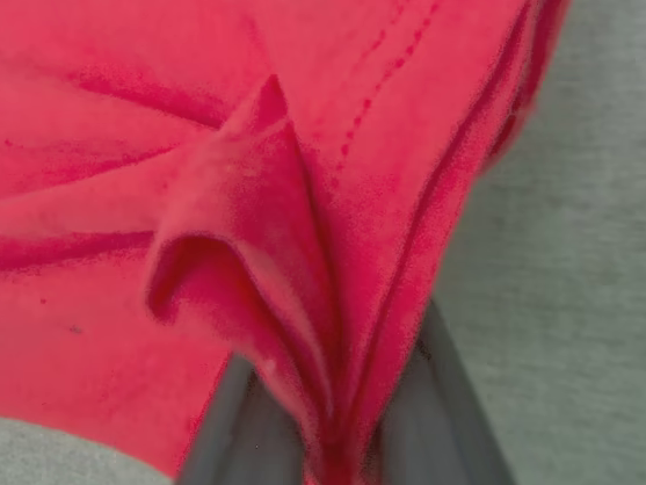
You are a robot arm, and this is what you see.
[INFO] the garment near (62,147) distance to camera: 155mm
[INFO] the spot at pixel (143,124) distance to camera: 139mm
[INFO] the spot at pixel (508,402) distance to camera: 122mm
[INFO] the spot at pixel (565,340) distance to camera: 117mm
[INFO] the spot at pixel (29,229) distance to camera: 160mm
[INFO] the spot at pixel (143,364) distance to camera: 151mm
